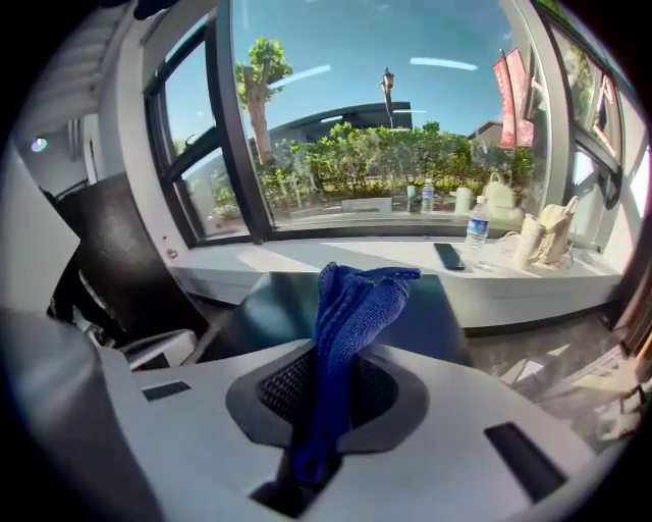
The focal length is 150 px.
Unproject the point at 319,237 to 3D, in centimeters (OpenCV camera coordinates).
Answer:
(-6.2, -14.0, 79.3)

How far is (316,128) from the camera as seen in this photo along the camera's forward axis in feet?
1.90

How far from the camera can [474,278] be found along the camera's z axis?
1.267 ft

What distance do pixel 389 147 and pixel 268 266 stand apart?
752 mm

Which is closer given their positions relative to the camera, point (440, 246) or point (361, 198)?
point (440, 246)

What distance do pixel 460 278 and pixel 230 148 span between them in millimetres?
1098

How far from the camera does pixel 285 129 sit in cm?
59.9

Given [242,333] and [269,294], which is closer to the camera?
[242,333]

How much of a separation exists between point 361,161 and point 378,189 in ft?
0.51

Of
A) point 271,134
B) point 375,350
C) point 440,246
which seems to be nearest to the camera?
point 375,350

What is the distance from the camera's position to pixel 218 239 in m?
1.01

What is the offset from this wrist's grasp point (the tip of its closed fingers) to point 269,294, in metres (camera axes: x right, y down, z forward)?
(-0.134, 0.016, 0.229)

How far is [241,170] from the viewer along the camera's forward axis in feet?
2.16

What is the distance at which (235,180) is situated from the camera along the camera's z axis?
664mm

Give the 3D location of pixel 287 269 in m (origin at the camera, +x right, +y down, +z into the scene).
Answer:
(-0.172, 0.023, 0.595)

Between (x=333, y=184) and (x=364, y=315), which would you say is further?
(x=333, y=184)

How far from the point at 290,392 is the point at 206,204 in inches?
56.25

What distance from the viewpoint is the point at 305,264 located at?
0.61 m

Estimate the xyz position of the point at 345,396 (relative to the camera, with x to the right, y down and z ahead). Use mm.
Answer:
(9, 81, 77)

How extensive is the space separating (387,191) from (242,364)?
80.5 cm

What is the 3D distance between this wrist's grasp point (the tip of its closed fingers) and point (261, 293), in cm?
28.3

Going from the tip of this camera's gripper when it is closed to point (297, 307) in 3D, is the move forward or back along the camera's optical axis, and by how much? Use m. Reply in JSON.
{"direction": "forward", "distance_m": 0.186}

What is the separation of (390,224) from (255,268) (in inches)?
25.39

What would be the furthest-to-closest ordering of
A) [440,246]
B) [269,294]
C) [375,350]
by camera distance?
[440,246] → [269,294] → [375,350]

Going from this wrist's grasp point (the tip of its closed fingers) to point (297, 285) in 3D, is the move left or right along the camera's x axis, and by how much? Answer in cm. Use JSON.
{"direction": "left", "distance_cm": 6.9}

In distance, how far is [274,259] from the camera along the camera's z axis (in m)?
0.68

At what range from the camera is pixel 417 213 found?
2.314 ft
